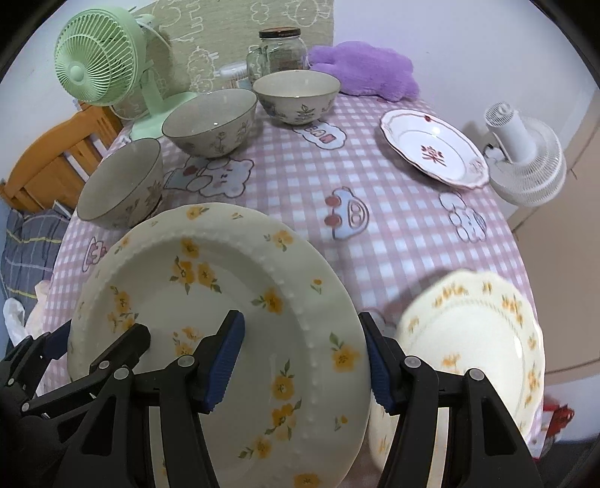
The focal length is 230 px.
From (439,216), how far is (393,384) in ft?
0.756

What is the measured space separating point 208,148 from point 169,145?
14.8 cm

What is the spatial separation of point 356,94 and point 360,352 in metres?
0.447

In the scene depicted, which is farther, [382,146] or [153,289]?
[382,146]

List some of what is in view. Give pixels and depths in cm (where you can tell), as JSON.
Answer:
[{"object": "pink checked tablecloth", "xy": [394, 244], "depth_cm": 21.7}, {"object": "white fan", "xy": [525, 158]}]

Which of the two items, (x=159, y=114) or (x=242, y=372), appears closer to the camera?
(x=242, y=372)

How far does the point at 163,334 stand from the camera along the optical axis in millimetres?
126

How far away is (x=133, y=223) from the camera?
0.204 m

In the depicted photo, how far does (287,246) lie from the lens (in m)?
0.117

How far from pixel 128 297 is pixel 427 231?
0.923 ft

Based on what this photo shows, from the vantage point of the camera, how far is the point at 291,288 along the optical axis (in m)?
0.107

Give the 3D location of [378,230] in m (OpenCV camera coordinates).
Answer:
(0.082, -0.027, 0.225)

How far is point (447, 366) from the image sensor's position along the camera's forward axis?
0.158m

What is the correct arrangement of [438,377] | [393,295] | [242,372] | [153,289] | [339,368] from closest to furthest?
1. [438,377]
2. [339,368]
3. [242,372]
4. [153,289]
5. [393,295]

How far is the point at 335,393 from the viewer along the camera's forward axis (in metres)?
0.084

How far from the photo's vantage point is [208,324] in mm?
126

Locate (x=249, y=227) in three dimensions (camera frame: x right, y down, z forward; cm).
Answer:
(-2.7, -1.6, 12.5)

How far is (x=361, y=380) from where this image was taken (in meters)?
0.084
